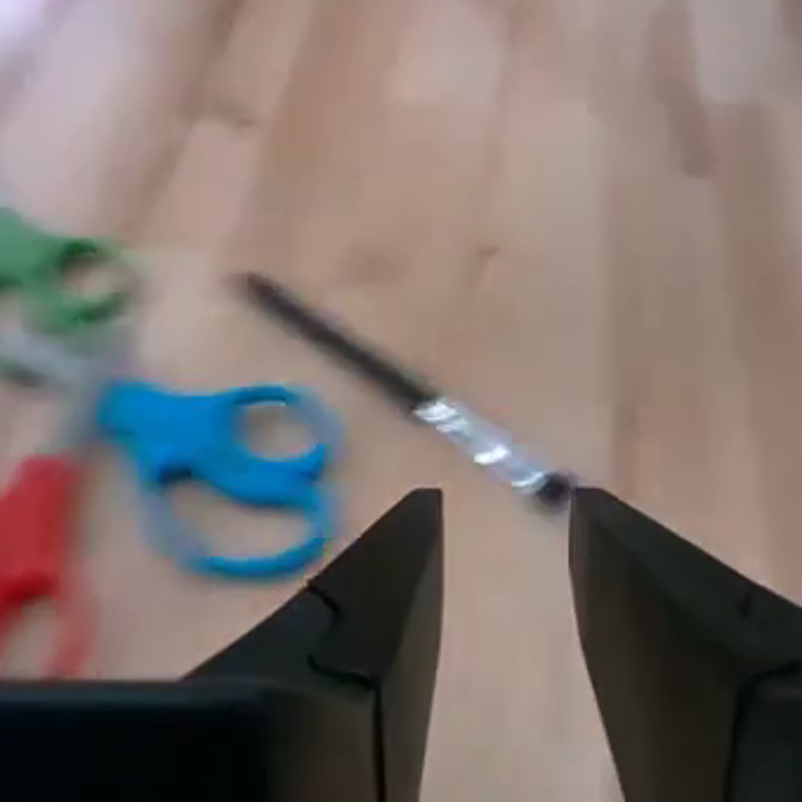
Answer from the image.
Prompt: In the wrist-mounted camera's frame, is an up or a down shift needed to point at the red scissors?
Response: down

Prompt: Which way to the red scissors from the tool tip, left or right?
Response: left

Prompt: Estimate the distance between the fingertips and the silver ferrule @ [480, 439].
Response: 115 millimeters

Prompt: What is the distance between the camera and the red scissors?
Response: 200 millimeters

